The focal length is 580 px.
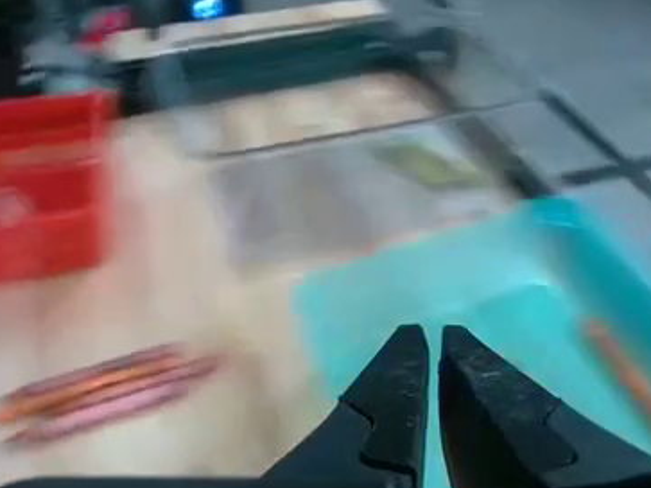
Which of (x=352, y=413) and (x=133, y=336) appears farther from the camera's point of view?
(x=133, y=336)

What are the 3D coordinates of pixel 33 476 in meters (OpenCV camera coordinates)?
(-0.147, 0.118, 0.305)

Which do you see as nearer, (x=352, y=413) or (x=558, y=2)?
(x=352, y=413)

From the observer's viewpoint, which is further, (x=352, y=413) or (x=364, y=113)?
(x=364, y=113)

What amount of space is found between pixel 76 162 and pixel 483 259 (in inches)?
13.23

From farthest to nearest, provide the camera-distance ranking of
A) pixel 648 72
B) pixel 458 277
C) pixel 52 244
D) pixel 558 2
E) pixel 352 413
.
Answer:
pixel 558 2 > pixel 648 72 > pixel 52 244 > pixel 458 277 > pixel 352 413

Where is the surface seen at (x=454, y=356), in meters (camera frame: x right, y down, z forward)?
(0.020, 0.017, 0.089)

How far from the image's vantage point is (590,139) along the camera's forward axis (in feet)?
6.55

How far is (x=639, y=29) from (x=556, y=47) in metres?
0.50

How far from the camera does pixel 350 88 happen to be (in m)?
0.58

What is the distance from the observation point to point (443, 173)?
47.5cm

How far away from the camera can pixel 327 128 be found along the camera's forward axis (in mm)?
532

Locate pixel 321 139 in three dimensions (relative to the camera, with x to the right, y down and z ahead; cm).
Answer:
(-0.2, -9.3, 52.0)

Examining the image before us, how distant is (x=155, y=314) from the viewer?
1.248 ft

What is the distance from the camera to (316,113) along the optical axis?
55.0 cm

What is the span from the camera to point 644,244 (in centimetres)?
156.6

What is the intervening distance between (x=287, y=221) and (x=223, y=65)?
218 mm

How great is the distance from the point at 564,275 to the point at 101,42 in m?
0.49

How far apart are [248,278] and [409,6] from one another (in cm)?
270.2

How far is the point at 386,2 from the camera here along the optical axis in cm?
282.6

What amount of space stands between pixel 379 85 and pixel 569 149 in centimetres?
158.5

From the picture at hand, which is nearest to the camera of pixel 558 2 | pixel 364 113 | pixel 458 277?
pixel 458 277

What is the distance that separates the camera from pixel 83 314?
38.3 centimetres
